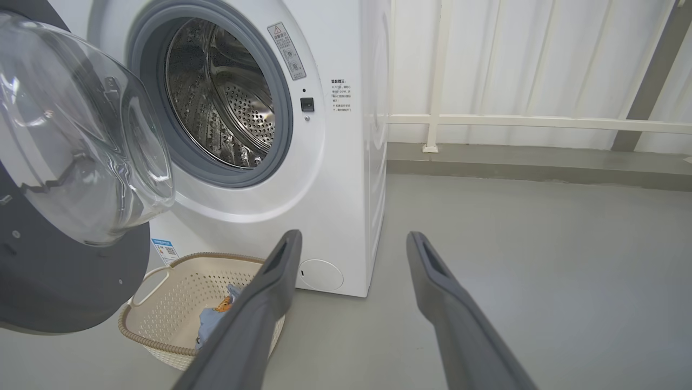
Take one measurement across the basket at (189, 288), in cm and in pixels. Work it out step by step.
Physical size ≈ 22.7 cm
Endpoints: (146, 348), (216, 253)
Size in the image = √((216 − 146)² + (348 − 253)²) = 118 px
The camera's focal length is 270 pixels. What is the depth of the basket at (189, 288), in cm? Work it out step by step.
Depth = focal length × physical size / size in the image = 270 × 22.7 / 118 = 51.9 cm
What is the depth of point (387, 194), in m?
1.084
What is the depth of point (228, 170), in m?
0.590
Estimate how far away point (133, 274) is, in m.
0.378
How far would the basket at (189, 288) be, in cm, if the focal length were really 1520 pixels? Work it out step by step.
Depth = focal length × physical size / size in the image = 1520 × 22.7 / 118 = 292.4 cm
